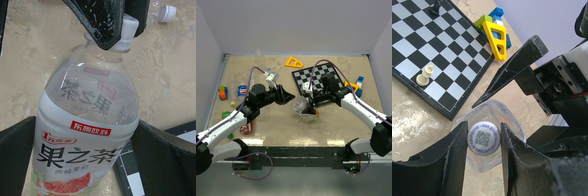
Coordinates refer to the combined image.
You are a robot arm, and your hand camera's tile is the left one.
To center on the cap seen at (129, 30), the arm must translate right.
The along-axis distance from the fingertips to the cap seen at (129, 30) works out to 0.6 cm.
